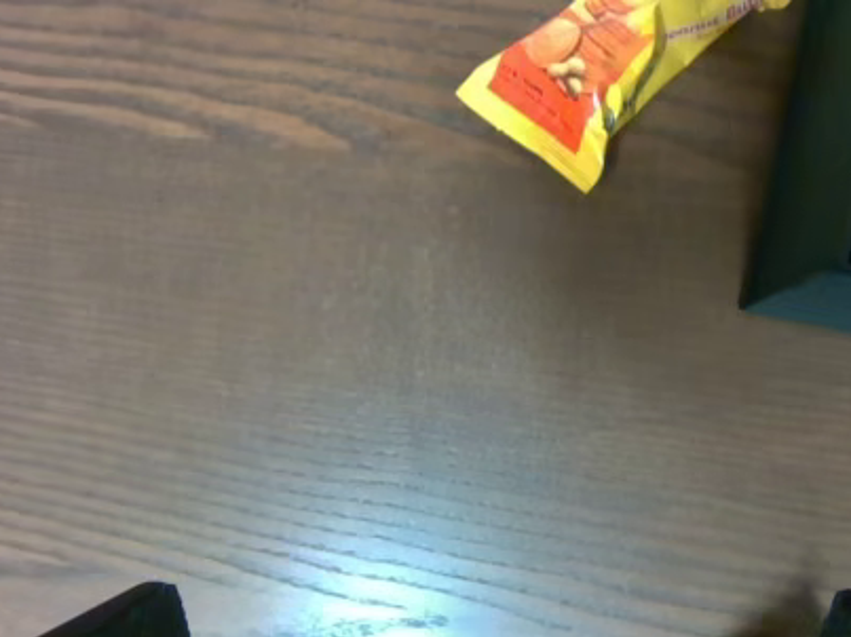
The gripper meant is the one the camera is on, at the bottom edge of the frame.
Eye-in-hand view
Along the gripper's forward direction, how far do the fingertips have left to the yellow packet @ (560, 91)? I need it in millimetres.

199 millimetres

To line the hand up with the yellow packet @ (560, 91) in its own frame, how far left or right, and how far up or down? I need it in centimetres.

2.3 centimetres to the right and 5.7 centimetres up

